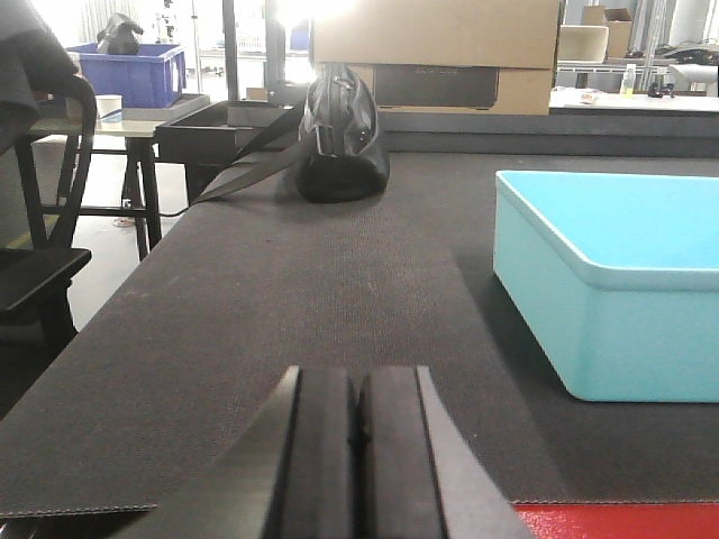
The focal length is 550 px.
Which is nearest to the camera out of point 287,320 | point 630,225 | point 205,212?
point 287,320

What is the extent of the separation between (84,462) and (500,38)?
1.052 meters

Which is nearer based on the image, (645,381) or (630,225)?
(645,381)

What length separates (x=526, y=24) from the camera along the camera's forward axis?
3.593 feet

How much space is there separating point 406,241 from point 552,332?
270 millimetres

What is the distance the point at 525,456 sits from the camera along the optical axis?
317mm

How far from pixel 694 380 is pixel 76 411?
0.393 metres

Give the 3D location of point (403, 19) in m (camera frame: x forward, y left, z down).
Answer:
(1.090, -0.121, -0.437)

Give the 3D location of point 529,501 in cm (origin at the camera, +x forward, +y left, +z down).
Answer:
(28.6, -9.6, 13.1)

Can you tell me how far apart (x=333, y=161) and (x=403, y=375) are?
0.672 m

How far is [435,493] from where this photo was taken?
7.6cm

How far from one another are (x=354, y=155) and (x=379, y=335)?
0.376 m

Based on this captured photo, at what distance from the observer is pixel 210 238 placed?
2.168 feet

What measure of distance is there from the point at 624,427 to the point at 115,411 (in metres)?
0.314

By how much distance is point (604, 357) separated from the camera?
1.152ft

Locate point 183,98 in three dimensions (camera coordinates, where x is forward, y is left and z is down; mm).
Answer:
(2095, 589, -544)

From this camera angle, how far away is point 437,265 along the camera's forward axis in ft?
1.899

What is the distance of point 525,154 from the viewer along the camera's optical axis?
113.9cm

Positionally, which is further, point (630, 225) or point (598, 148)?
point (598, 148)

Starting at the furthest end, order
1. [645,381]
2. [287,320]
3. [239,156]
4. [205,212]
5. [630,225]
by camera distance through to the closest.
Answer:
1. [239,156]
2. [205,212]
3. [630,225]
4. [287,320]
5. [645,381]

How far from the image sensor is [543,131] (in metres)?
1.125

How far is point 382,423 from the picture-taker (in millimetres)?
91

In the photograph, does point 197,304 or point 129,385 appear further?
point 197,304
